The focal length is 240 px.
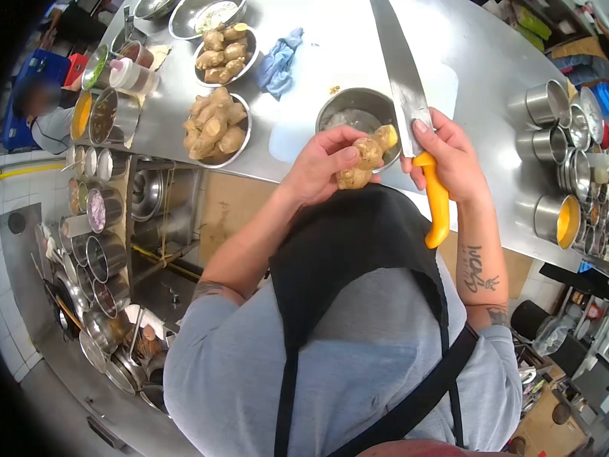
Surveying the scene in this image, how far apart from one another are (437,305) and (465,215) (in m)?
0.137

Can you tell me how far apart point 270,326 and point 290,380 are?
0.052 meters

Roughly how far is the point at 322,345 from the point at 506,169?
642 millimetres

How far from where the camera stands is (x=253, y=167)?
0.522m

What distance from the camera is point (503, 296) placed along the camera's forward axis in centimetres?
26.6

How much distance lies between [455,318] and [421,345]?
0.225 feet

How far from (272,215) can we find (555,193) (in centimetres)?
84.5

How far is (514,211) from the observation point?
0.465 meters

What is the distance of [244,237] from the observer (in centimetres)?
34.4

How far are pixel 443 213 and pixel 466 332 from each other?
0.532 ft

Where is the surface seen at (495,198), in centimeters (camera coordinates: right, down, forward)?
(50.1, -8.0, 46.5)

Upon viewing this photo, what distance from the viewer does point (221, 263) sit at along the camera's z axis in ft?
1.152

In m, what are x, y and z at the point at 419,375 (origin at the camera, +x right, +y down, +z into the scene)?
(0.092, 0.126, 0.151)

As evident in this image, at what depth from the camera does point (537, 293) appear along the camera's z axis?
1.273m

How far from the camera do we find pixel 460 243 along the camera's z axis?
30.0 centimetres

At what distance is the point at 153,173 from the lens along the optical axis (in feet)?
3.097

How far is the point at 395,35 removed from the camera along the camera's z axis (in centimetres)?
18.3

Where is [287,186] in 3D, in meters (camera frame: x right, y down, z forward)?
(-0.023, -0.055, 0.308)
